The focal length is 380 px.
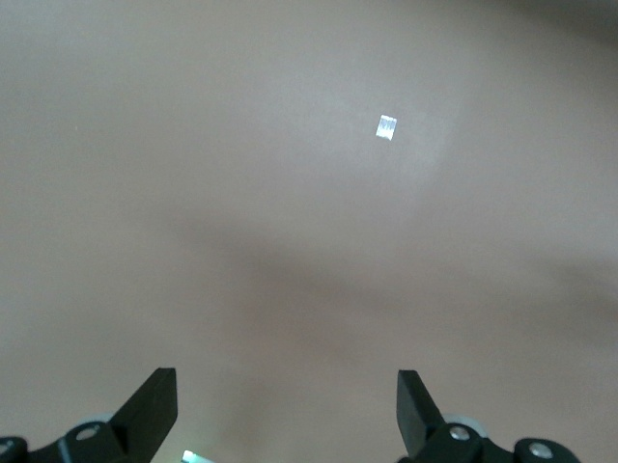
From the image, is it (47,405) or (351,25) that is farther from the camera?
(47,405)

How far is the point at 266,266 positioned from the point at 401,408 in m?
0.464

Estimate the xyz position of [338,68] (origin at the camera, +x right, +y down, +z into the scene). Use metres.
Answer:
(0.038, -0.241, 0.535)

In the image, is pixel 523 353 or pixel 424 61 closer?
pixel 424 61

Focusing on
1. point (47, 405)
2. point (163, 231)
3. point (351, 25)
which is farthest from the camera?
point (47, 405)

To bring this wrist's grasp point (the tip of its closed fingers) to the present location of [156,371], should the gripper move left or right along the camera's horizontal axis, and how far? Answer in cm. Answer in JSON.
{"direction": "left", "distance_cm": 5.0}

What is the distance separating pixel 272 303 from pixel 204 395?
21.0 centimetres

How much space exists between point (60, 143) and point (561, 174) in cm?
75.8

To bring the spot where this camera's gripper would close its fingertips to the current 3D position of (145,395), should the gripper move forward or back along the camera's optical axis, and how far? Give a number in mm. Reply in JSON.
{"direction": "back", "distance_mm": 38}

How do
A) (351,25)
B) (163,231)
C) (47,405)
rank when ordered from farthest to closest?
(47,405), (163,231), (351,25)

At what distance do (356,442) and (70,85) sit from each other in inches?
29.02

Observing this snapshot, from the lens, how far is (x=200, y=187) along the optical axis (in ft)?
1.889

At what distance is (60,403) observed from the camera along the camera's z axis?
25.95 inches

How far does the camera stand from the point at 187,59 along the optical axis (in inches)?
21.17

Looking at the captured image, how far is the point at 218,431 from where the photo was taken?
653 mm

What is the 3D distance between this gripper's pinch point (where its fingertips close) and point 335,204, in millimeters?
426

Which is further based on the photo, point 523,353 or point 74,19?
point 523,353

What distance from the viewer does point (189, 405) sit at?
0.644m

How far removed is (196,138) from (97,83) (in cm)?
16.7

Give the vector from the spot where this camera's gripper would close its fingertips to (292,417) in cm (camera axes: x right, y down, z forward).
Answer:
(-2.4, 24.9, 47.4)

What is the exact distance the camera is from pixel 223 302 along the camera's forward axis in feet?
1.991

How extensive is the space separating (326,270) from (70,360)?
471mm

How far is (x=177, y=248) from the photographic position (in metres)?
0.595

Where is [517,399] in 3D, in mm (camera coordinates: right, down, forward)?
(339, 272, 613)

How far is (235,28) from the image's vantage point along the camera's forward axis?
1.733 ft

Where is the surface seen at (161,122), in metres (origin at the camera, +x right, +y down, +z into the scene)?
(-0.225, -0.169, 0.557)

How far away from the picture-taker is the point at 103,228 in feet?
1.942
